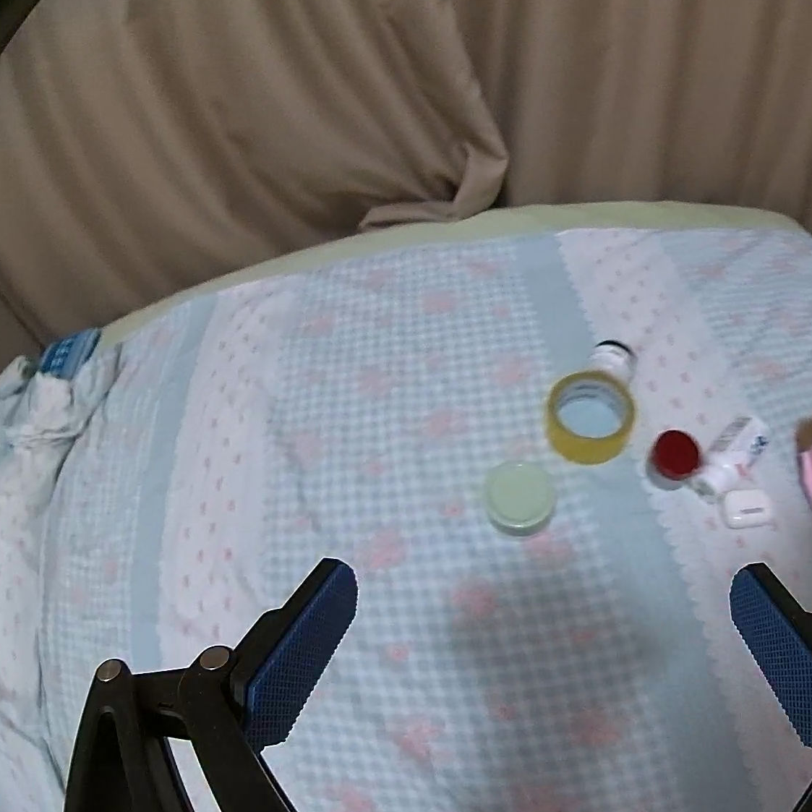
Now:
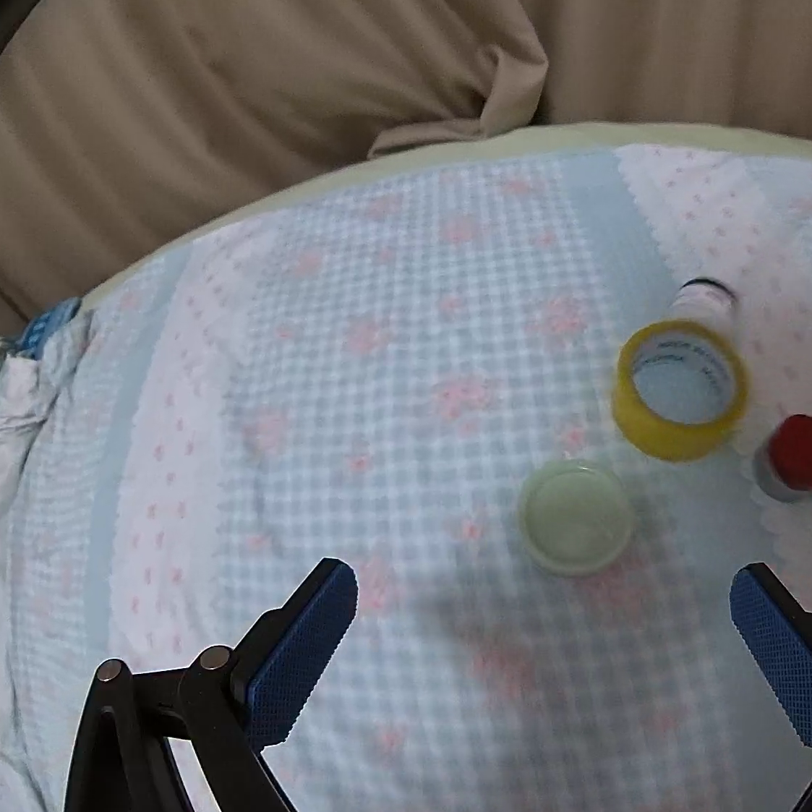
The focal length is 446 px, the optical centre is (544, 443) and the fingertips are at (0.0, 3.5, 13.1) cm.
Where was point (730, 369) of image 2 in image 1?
[625, 402]
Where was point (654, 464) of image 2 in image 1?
[573, 466]
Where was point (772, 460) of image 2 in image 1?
[654, 461]
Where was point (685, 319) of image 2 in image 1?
[595, 370]
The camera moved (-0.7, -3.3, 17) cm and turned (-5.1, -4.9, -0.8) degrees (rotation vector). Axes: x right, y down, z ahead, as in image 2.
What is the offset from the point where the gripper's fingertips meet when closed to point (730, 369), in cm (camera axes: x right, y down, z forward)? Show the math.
In image 1: (625, 402)
Lens distortion: too large to triangulate
Depth by eye ≈ 30.8 cm
Right of the camera ≈ 13.9 cm
Down from the camera ≈ -5.5 cm
From the fingertips = (right, down, depth) − fingertips = (13.9, -5.5, 30.8) − (0.0, 3.5, 13.1) = (13.9, -9.0, 17.7) cm
Between the fingers? no
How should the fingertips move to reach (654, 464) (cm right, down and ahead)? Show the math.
In image 1: (573, 466)
Lens distortion: too large to triangulate
Depth by eye ≈ 31.8 cm
Right of the camera ≈ 8.0 cm
Down from the camera ≈ 1.5 cm
From the fingertips = (right, down, depth) − fingertips = (8.0, 1.5, 31.8) − (0.0, 3.5, 13.1) = (8.0, -2.0, 18.7) cm
Between the fingers? no
